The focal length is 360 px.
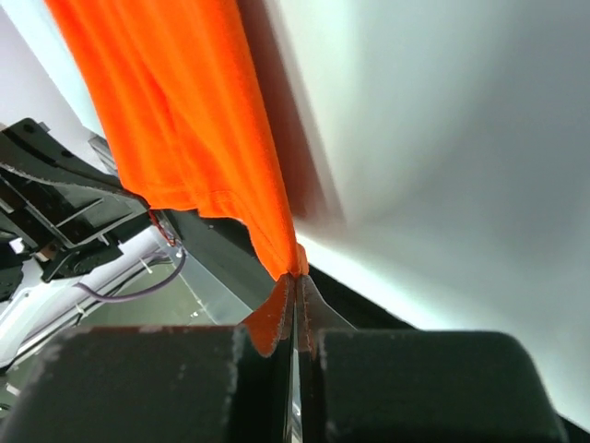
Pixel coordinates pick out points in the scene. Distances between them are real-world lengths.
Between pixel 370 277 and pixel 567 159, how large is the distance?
0.117 meters

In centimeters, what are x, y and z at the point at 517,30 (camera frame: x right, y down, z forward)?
(4.5, -4.1, 6.9)

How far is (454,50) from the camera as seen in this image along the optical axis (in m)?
0.081

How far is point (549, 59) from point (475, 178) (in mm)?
37

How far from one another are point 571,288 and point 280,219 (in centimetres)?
11.0

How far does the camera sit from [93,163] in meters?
0.723

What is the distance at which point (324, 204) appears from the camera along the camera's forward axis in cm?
17.5

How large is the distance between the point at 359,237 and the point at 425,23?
0.336 ft

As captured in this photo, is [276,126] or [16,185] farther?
[16,185]

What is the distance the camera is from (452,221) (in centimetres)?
11.7

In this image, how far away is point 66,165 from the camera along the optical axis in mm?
284

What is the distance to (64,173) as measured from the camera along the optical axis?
0.281 m

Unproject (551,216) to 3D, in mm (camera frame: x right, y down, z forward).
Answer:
(66, -3, 89)

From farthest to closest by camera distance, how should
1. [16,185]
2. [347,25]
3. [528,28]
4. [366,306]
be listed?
[16,185], [366,306], [347,25], [528,28]

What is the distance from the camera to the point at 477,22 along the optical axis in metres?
0.074

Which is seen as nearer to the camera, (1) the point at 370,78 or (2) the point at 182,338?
(2) the point at 182,338

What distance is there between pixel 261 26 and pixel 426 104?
0.236ft

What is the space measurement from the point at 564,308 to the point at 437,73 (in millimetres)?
80

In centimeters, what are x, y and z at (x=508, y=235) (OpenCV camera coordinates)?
(6.3, 0.2, 10.3)

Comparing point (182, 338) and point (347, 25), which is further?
point (347, 25)

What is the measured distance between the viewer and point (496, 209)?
0.100 metres

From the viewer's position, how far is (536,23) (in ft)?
0.217

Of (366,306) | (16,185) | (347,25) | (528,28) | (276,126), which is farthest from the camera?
(16,185)
